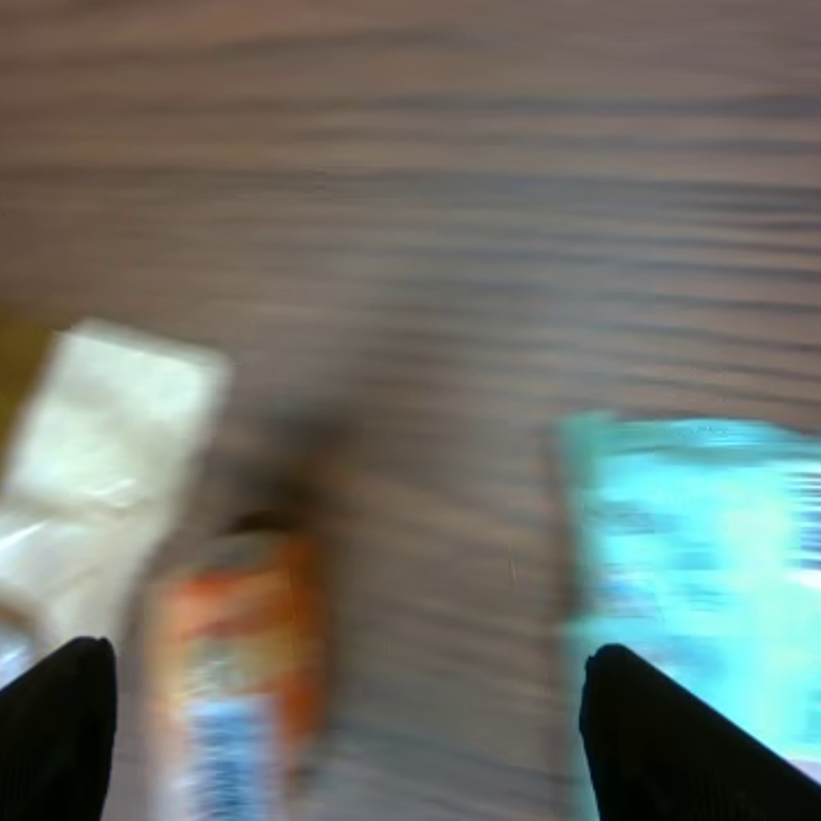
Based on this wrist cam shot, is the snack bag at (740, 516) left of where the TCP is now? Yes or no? No.
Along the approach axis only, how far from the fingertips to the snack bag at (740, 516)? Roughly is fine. Around 8cm to go.
